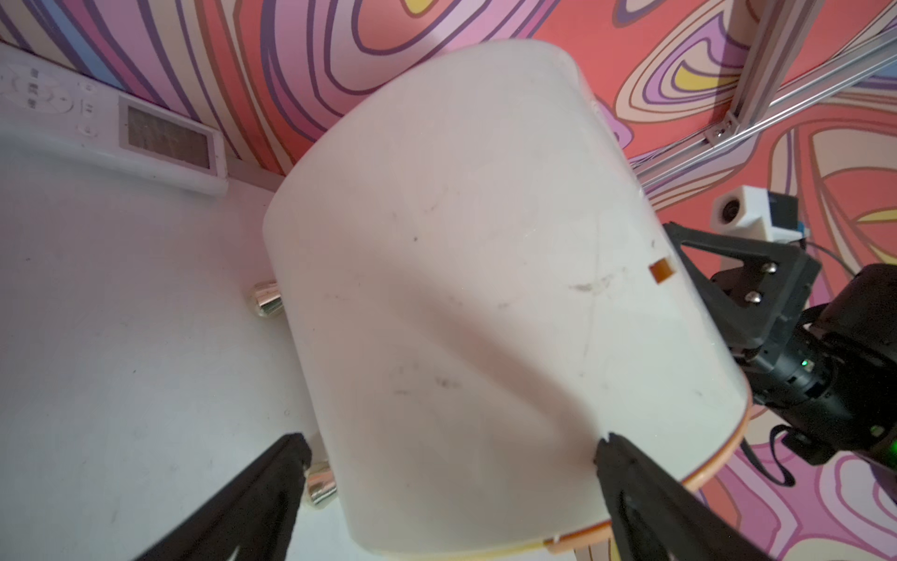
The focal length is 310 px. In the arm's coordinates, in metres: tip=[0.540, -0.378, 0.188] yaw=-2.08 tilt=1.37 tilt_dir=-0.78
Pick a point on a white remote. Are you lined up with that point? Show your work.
White remote: pixel (163, 143)
Spot straight below the gripper: (202, 516)
Gap right in the image ≈ -0.124 m
Gap up in the image ≈ 0.173 m
Image right, in the arm's axes = (cos(yaw), sin(yaw)) = (cos(-2.08), sin(-2.08)) = (-0.487, -0.873)
Image up, in the arm's axes = (-sin(yaw), cos(yaw)) = (0.873, -0.487)
Move = gap right × image right + gap up × image up = -0.124 × (-0.487, -0.873) + 0.173 × (0.873, -0.487) = (0.211, 0.024) m
Goal = tip + move = (0.540, -0.378) + (0.211, 0.024) = (0.751, -0.354) m
Length of the move = √(0.211² + 0.024²) = 0.212 m
Lined up (within 0.02 m)? 0.212 ≥ 0.02, so no
